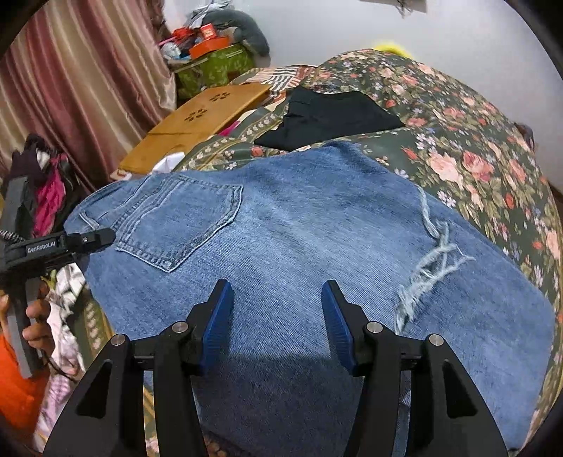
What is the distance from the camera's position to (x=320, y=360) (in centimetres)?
9.3

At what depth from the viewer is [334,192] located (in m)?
0.16

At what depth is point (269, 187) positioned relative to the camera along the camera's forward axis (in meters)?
0.17

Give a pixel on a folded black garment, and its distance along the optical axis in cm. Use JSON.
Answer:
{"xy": [331, 118], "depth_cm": 37.5}

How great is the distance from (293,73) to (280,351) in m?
1.03

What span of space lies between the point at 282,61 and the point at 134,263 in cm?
170.0

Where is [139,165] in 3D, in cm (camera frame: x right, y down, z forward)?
(-37.9, -18.9, 49.9)

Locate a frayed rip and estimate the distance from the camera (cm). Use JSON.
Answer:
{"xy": [429, 267], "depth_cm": 11.5}

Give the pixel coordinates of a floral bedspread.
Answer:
(475, 147)

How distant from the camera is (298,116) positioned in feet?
1.25

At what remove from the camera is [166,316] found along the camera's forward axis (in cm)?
11.8

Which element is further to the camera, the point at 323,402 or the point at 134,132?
the point at 134,132

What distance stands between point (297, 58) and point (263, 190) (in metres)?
1.58

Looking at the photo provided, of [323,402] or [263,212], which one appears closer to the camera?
[323,402]

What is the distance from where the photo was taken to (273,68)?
822mm

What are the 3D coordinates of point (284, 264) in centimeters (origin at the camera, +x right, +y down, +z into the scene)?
(0.5, 1.8, 12.6)

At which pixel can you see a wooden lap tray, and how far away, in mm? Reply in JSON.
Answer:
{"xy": [196, 126], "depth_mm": 541}

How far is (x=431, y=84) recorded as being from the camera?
38.1 centimetres

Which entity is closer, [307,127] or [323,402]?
[323,402]

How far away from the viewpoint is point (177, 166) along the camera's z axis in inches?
13.05
